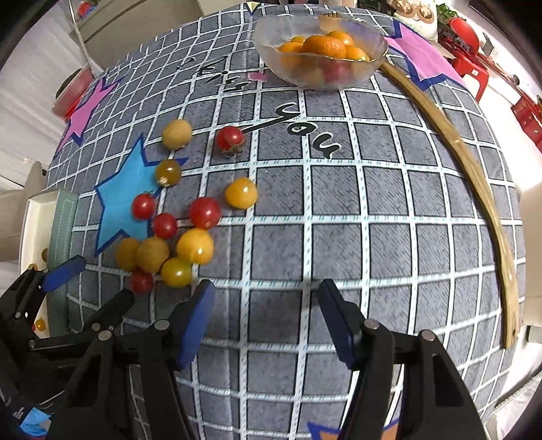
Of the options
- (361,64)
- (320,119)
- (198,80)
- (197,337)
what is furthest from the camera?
(198,80)

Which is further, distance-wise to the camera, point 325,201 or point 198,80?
point 198,80

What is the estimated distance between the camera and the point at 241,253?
0.14 metres

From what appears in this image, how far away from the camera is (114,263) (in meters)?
0.16

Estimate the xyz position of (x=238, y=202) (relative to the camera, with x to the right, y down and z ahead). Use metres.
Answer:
(-0.018, -0.018, 0.134)

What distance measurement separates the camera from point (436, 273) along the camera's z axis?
11.2 cm

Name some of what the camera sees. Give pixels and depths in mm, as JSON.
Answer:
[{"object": "grey checked cloth", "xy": [339, 237], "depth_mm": 130}]

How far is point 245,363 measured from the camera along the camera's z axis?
12.2cm

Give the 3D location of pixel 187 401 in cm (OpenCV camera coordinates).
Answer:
(-6.5, 14.2, 12.1)

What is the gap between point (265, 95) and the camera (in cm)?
16.4

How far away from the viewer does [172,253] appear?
146 mm

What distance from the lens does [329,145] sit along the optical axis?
0.14m

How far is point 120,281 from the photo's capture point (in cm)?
15.1

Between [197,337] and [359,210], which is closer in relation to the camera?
[197,337]

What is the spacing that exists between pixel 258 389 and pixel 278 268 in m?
0.09

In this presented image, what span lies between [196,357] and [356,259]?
0.13 m

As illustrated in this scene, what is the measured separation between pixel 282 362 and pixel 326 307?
55mm

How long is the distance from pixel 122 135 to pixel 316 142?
224 mm
